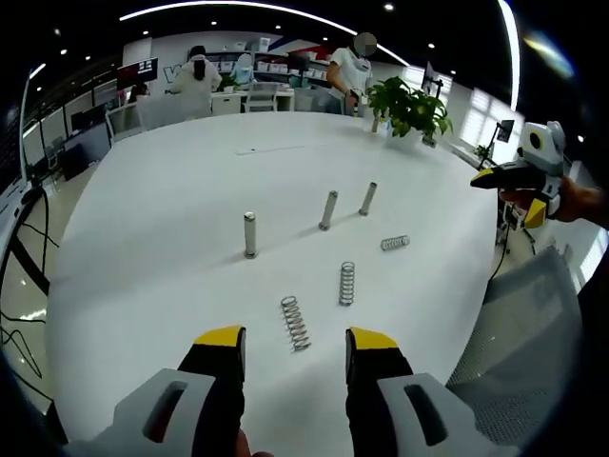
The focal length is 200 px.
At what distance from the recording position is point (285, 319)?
0.179m

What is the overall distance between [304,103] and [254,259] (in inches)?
109.88

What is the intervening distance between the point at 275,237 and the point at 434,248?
0.260 metres

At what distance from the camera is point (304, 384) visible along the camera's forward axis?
13.5 centimetres

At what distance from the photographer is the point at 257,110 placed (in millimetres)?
2484

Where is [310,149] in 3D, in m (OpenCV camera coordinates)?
(0.029, -0.248, 0.528)

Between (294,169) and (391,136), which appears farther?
(391,136)

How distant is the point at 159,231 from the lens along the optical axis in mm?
232

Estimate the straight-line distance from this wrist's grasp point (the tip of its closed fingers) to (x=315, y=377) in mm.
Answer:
66

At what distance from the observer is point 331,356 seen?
0.156 m

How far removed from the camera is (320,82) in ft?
14.248

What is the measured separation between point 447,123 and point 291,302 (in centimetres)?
92.1

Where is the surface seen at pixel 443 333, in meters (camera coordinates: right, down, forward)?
(0.172, 0.116, 0.175)

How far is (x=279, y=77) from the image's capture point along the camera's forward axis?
417.4 cm

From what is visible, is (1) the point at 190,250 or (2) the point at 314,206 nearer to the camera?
(1) the point at 190,250

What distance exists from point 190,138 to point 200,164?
0.251m

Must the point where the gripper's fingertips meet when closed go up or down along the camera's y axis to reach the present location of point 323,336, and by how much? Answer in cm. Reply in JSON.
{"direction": "down", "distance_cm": 3.3}

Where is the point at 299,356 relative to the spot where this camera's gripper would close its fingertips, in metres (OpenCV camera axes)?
(-0.005, 0.045, 0.038)

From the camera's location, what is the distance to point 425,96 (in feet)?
1.744

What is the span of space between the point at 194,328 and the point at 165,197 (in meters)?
0.248

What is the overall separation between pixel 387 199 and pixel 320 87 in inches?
218.98

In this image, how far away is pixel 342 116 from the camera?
3.889ft

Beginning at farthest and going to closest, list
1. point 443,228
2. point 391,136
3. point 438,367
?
point 391,136 > point 443,228 > point 438,367

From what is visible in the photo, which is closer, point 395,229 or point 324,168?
point 395,229

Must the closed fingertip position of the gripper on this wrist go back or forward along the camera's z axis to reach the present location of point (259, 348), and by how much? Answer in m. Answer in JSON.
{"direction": "forward", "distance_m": 0.038}

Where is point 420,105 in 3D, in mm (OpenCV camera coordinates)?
(463, -511, 551)

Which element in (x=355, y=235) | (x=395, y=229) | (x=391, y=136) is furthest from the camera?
(x=391, y=136)
